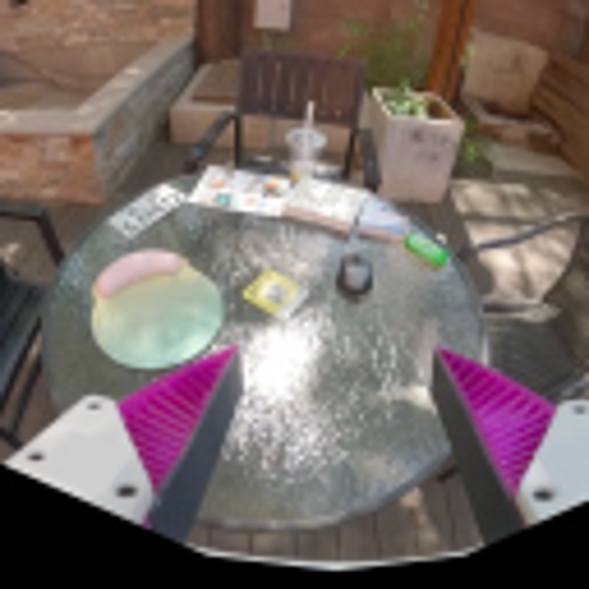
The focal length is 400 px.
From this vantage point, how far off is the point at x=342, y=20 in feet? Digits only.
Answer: 9.6
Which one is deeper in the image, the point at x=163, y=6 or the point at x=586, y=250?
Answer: point at x=163, y=6
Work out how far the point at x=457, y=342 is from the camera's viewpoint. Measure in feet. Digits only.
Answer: 2.1
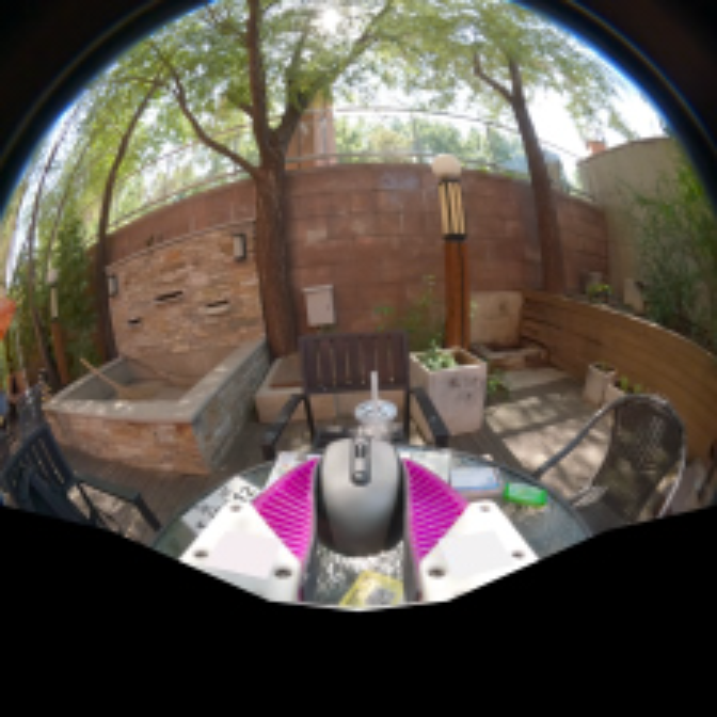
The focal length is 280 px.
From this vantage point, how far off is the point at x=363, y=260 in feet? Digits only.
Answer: 10.7
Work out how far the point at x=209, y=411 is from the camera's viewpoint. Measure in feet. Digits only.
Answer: 5.5
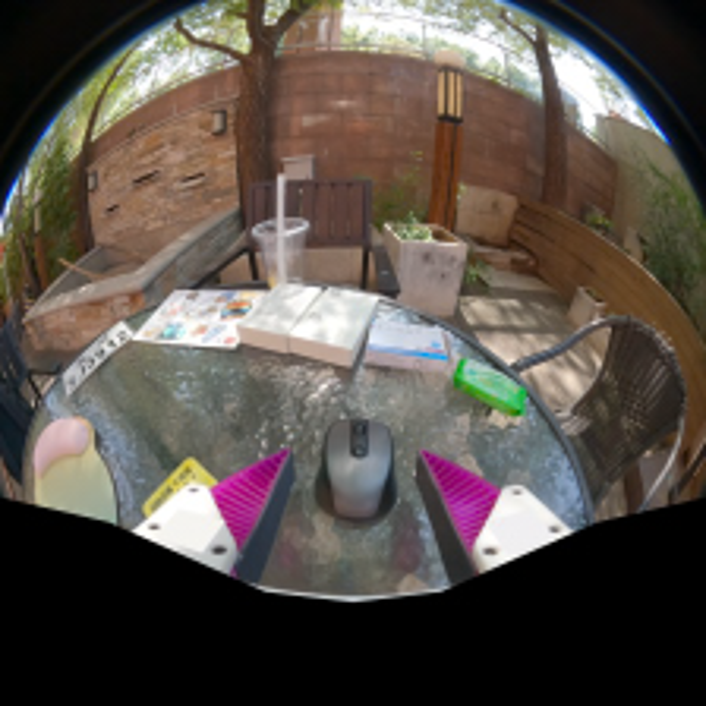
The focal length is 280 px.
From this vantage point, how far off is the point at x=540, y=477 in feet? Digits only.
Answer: 0.7
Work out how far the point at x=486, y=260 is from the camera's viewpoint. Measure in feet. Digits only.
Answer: 8.3
